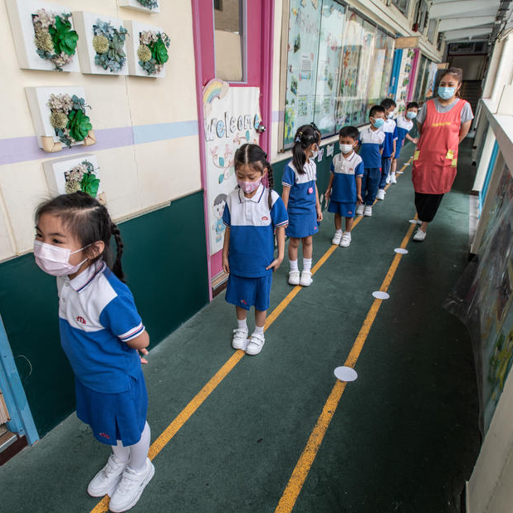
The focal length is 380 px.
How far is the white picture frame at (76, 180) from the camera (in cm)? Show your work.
Edges: (44, 174), (100, 174)
Physical span ≈ 29.8 cm
Span in pixels = 100 - 44 = 56 px
Depth = focal length · physical span / span in pixels = 380 · 29.8 / 56 = 202.2 cm
